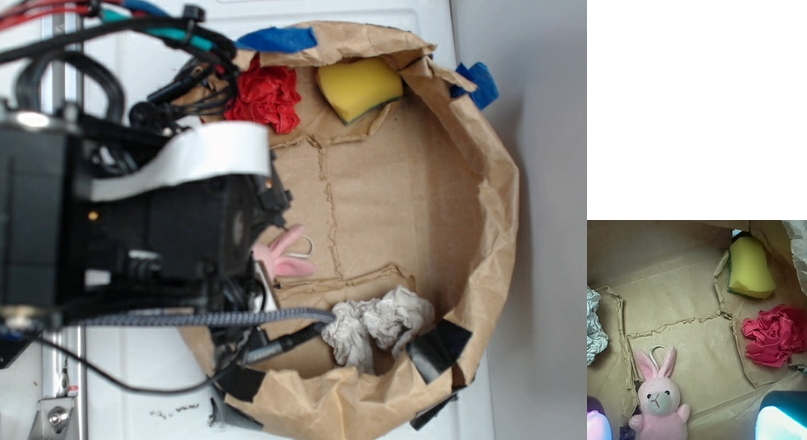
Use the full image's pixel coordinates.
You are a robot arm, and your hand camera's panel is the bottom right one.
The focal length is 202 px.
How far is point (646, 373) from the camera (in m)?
0.186
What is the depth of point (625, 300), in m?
0.214
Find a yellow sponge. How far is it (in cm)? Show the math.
Location: (751, 269)
Endpoints: (729, 264), (767, 265)
Size in the image = √((767 − 729)² + (265 − 264)²) = 38 px
True size ≈ 3.8 cm
Distance = focal length × true size / size in the image = 202 × 3.8 / 38 = 20.2 cm
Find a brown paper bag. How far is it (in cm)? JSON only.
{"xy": [675, 245], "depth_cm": 21.9}
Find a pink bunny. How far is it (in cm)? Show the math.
Location: (659, 419)
Endpoints: (639, 408), (690, 412)
Size in the image = √((690 − 639)² + (412 − 408)²) = 51 px
True size ≈ 4.5 cm
Distance = focal length × true size / size in the image = 202 × 4.5 / 51 = 17.8 cm
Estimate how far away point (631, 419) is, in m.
0.162
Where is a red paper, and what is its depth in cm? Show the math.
Location: (778, 336)
Endpoints: (774, 308), (783, 364)
Size in the image = √((783 − 774)² + (364 − 308)²) = 57 px
True size ≈ 5.3 cm
Distance = focal length × true size / size in the image = 202 × 5.3 / 57 = 18.8 cm
